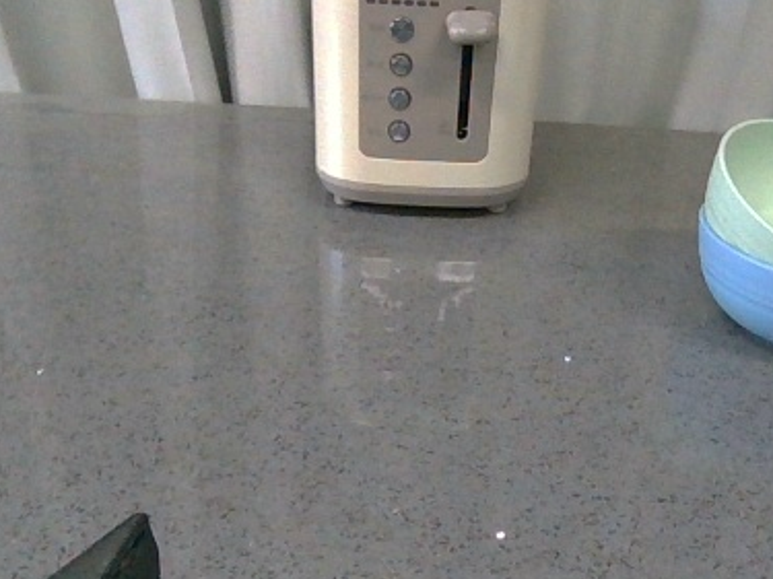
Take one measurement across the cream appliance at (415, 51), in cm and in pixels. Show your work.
Real size ≈ 14.3 cm
Edge pixels: (315, 48), (541, 55)
Size in the image = sqrt((541 - 315)^2 + (55 - 48)^2) = 226 px
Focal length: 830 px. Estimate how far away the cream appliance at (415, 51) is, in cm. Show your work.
Distance = focal length * real size / size in the image = 830 * 14.3 / 226 = 52.5 cm
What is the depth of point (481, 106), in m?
0.517
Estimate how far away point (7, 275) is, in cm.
48.0
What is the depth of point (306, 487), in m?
0.330
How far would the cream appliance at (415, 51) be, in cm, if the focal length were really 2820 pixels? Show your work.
Distance = focal length * real size / size in the image = 2820 * 14.3 / 226 = 178.4 cm
